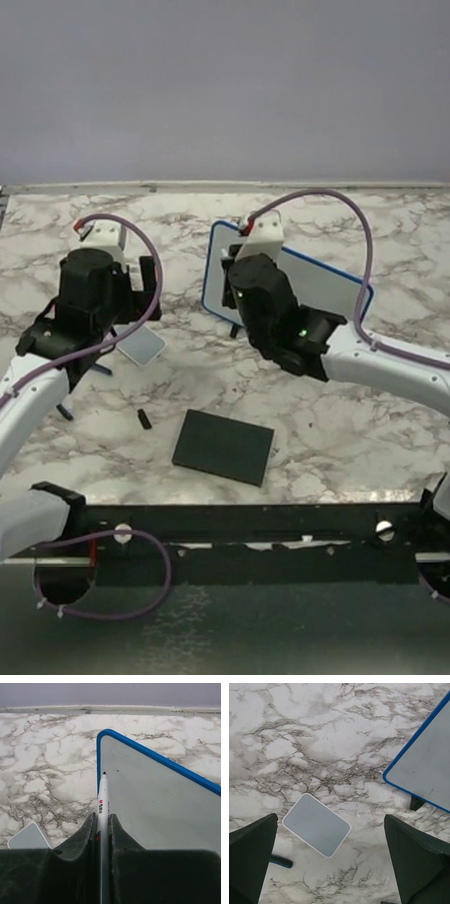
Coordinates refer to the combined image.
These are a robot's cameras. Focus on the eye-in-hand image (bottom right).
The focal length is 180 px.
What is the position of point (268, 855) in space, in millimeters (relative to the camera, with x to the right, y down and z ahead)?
(-52, 46, 130)

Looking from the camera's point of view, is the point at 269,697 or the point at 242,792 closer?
the point at 242,792

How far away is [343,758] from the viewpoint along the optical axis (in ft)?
1.166

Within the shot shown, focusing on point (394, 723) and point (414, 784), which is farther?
point (394, 723)

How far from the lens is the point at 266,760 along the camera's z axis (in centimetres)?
33.7

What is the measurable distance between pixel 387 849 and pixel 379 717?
10.63 inches

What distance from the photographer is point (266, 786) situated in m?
0.327

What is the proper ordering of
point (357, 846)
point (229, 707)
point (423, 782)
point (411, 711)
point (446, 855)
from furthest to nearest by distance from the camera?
1. point (411, 711)
2. point (229, 707)
3. point (357, 846)
4. point (423, 782)
5. point (446, 855)

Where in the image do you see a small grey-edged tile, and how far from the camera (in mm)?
(316,825), 303 mm

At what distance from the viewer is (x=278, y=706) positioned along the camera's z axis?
0.362 m

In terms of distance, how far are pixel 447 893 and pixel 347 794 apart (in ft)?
0.917

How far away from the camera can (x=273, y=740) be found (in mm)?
346

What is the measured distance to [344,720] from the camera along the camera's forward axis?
14.69 inches

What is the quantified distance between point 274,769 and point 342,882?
0.784ft

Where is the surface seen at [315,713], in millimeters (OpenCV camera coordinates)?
(-49, -163, 368)

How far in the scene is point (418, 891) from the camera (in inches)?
3.40

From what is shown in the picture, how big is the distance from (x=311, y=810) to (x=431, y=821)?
0.768 ft

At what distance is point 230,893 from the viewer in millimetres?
84
